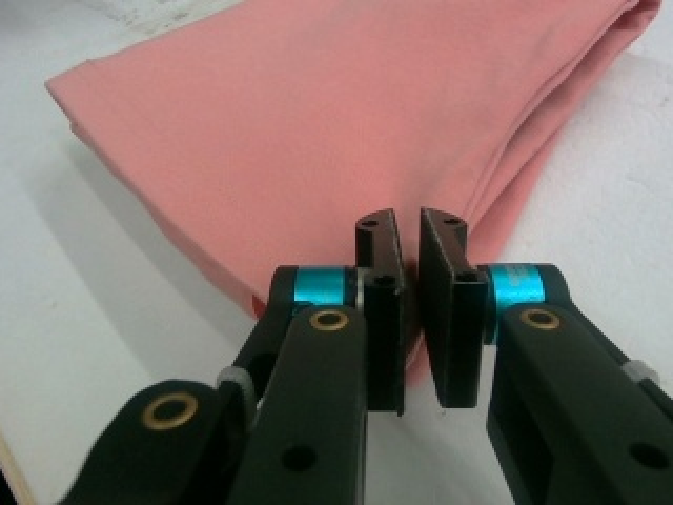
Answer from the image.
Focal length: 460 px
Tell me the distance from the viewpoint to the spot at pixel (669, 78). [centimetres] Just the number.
16.6
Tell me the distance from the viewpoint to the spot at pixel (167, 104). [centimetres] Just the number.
16.0
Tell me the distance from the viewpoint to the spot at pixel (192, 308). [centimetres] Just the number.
14.2
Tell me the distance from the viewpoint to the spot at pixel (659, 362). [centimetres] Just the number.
10.7
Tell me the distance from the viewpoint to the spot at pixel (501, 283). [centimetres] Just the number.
7.9
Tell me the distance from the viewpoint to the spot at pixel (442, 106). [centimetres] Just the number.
15.2
